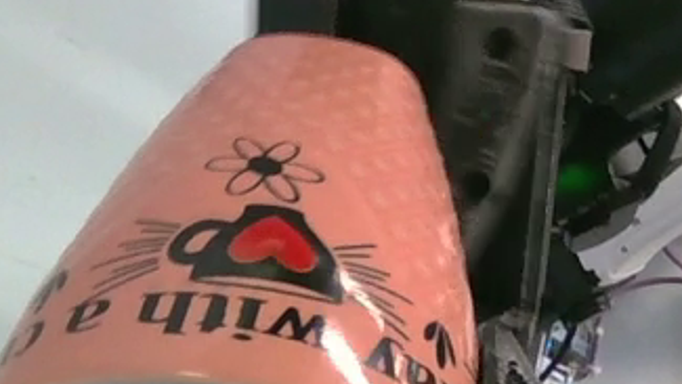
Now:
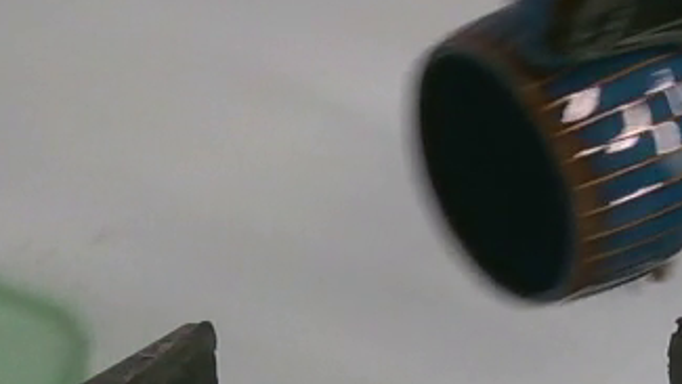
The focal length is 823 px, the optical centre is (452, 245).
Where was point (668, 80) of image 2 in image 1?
moved
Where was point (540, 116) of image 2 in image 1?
moved
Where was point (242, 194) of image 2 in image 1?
out of view
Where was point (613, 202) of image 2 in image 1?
moved
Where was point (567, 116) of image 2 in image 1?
moved
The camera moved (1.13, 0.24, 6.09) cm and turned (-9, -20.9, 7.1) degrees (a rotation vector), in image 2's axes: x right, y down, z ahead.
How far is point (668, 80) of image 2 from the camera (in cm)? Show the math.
Match in image 1: it moved, so can't triangulate
Depth by eye ≈ 20.8 cm
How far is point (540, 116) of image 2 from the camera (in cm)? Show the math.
Match in image 1: it moved, so can't triangulate
Depth by eye ≈ 19.7 cm
